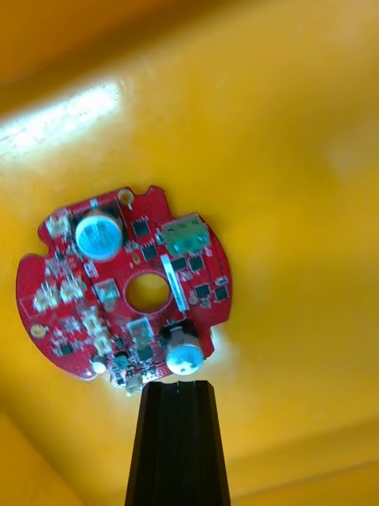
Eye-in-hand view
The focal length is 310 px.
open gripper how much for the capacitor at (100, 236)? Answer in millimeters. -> 16 millimeters.
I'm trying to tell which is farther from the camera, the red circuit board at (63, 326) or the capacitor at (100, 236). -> The red circuit board.
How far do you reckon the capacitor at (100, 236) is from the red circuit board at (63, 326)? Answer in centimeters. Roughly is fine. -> 5 centimeters.
